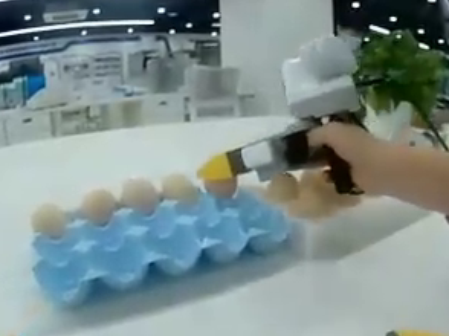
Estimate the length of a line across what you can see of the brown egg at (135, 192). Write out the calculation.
True size ≈ 4.2 cm
Edges: (122, 187), (158, 202)
Size in pixels = √((158 - 122)² + (202 - 187)²) = 39 px
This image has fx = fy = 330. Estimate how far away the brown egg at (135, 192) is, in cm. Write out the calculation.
Distance from the camera = focal length × true size / size in pixels = 330 × 4.2 / 39 = 35.5 cm
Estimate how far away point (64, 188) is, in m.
0.519
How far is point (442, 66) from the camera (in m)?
0.764
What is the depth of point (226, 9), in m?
3.791
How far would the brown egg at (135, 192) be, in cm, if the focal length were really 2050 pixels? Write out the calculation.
Distance from the camera = focal length × true size / size in pixels = 2050 × 4.2 / 39 = 220.8 cm
